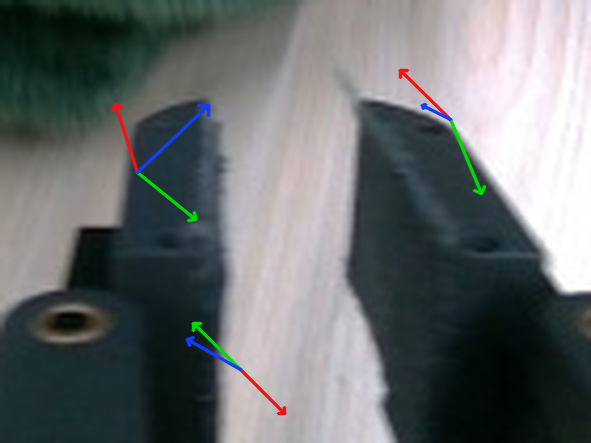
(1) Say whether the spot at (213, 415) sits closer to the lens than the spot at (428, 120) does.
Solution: Yes
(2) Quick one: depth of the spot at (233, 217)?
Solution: Around 0.159 meters
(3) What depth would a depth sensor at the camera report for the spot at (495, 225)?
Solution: Around 0.083 meters
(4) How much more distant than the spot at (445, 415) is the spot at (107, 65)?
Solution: Around 0.066 meters
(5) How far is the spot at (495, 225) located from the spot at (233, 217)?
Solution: Around 0.081 meters
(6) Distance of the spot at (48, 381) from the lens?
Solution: Around 0.064 meters
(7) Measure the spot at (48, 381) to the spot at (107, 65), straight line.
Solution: Around 0.097 meters
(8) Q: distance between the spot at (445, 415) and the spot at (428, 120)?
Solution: Around 0.035 meters
